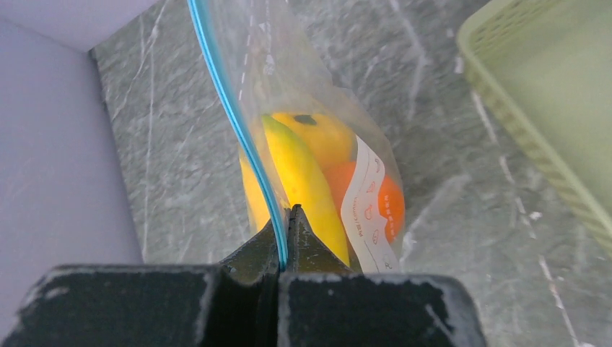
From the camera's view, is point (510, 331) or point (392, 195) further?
point (510, 331)

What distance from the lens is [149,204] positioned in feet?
1.57

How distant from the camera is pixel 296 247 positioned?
0.09 meters

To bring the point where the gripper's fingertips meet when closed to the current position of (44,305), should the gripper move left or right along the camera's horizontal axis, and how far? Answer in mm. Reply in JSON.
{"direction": "left", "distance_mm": 21}

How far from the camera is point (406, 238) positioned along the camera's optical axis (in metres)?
0.34

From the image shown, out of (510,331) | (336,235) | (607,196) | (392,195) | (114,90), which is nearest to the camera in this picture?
(336,235)

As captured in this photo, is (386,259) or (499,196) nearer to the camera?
(386,259)

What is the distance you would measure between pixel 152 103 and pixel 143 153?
0.261 feet

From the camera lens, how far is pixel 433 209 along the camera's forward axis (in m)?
0.33

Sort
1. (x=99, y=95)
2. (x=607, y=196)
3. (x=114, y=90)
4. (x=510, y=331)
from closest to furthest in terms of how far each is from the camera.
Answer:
(x=607, y=196), (x=510, y=331), (x=114, y=90), (x=99, y=95)

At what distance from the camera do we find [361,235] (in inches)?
7.37

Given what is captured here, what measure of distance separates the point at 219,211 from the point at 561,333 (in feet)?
1.30

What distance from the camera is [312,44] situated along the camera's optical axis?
1.250ft

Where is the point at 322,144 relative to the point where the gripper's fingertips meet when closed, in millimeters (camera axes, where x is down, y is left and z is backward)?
(-37, -17, -47)

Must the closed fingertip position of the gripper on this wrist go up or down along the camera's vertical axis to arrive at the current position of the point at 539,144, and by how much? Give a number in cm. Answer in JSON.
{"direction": "up", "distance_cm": 4.0}

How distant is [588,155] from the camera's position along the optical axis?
0.28 m

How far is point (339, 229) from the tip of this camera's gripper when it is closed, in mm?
42

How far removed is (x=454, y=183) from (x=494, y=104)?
8.7 centimetres

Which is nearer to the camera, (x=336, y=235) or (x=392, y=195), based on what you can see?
(x=336, y=235)

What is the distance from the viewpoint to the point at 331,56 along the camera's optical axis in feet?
1.22

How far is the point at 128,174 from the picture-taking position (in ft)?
1.63

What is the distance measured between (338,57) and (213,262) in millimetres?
316

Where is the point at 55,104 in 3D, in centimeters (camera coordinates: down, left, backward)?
(-10.9, 38.2, -47.2)

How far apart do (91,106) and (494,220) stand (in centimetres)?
61.3

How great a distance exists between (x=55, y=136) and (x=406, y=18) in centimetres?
50.7

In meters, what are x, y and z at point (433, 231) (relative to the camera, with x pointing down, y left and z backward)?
(0.059, -0.135, -0.328)

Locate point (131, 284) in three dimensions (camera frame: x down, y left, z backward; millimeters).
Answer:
(12, 19, -33)
